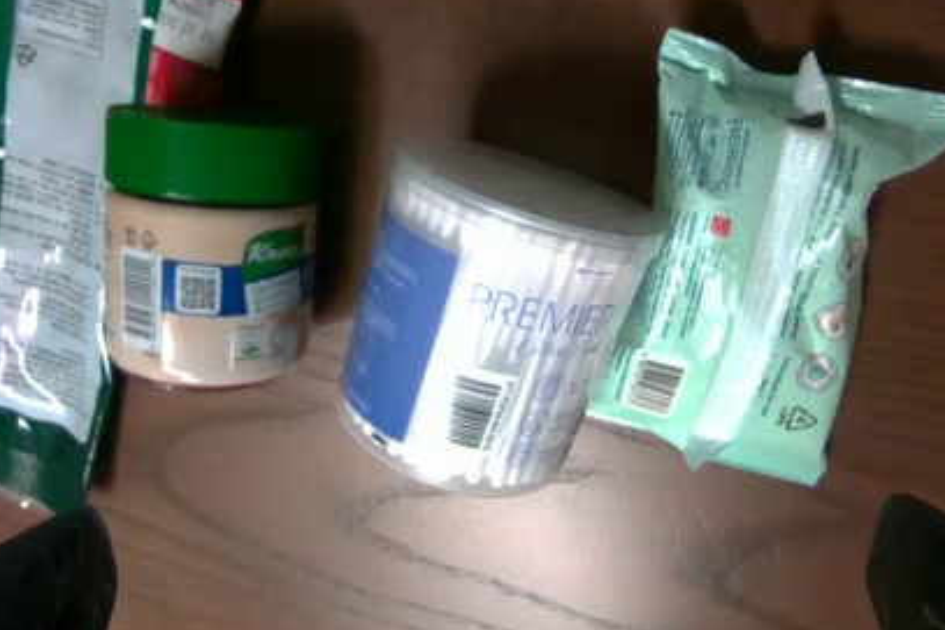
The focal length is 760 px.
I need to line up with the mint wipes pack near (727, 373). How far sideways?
7.5 centimetres to the right

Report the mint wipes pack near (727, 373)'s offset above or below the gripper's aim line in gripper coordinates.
4.6 centimetres down

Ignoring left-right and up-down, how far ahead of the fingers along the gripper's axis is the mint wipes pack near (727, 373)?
12.6 centimetres

